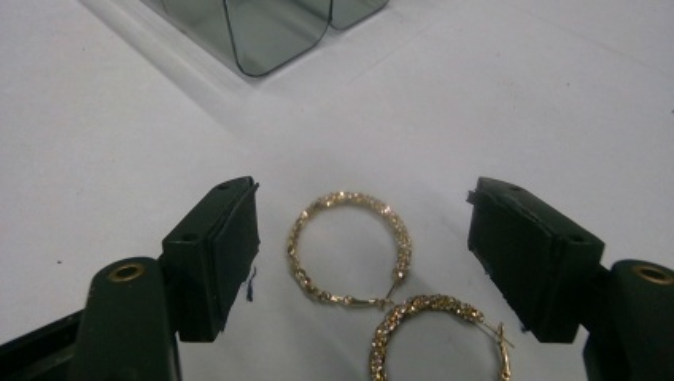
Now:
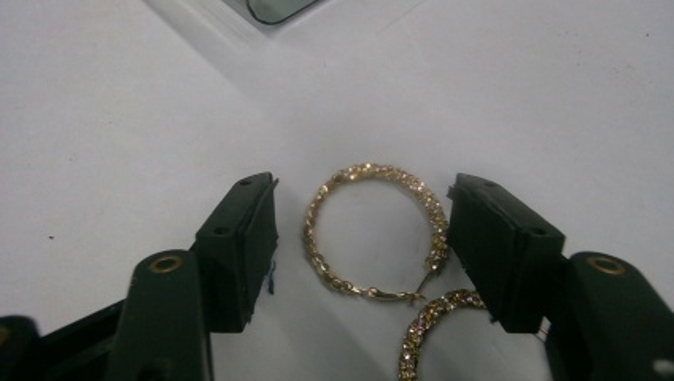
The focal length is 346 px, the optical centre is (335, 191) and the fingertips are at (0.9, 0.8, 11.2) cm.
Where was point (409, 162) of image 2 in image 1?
[377, 190]
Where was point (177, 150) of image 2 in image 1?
[174, 183]
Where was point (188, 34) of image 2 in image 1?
[184, 85]
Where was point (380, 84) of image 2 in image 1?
[351, 126]
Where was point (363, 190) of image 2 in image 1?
[338, 214]
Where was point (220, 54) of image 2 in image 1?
[212, 102]
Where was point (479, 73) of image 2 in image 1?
[434, 116]
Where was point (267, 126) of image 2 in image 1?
[254, 162]
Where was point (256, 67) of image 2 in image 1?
[244, 113]
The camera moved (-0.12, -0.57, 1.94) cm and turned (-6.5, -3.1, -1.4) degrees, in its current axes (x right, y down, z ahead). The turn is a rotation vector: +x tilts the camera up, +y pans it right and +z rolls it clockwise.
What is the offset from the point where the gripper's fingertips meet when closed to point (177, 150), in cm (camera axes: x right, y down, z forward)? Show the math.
Match in image 1: (174, 183)
Lens distortion: small
Without the rotation = (174, 183) rotated by (6.5, 3.1, 1.4) degrees = (196, 140)
Parallax in x = 196 - 177 = 19 px
Pixels from centre = 196 - 335 = -139 px
Depth = (focal length · move right - pixels from centre · move ahead) / parallax = (346 · (-0.12) - (-139) · 1.94) / 19 = (-41.52 - (-269.66)) / 19 = 228.14 / 19 = 12.0 cm
Right of the camera = (x - centre x) · depth / focal length = (177 - 335) · 12.0 / 346 = -5.5 cm
Down from the camera = (y - centre y) · depth / focal length = (150 - 191) · 12.0 / 346 = -1.4 cm
From the fingertips = (right, down, depth) - fingertips = (-5.5, -1.4, 12.0) - (0.9, 0.8, 11.2) = (-6.4, -2.2, 0.8) cm
If I closed now, would that point be between the fingertips? no
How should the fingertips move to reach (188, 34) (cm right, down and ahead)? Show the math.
Match in image 1: (184, 85)
Lens distortion: small
Without the rotation = (184, 85) rotated by (6.5, 3.1, 1.4) degrees = (203, 40)
Parallax in x = 203 - 188 = 15 px
Pixels from centre = 203 - 335 = -132 px
Depth = (focal length · move right - pixels from centre · move ahead) / parallax = (346 · (-0.12) - (-132) · 1.94) / 15 = (-41.52 - (-256.08)) / 15 = 214.56 / 15 = 14.3 cm
Right of the camera = (x - centre x) · depth / focal length = (188 - 335) · 14.3 / 346 = -6.1 cm
Down from the camera = (y - centre y) · depth / focal length = (34 - 191) · 14.3 / 346 = -6.5 cm
From the fingertips = (right, down, depth) - fingertips = (-6.1, -6.5, 14.3) - (0.9, 0.8, 11.2) = (-7.0, -7.3, 3.1) cm
If I closed now, would that point be between the fingertips? no
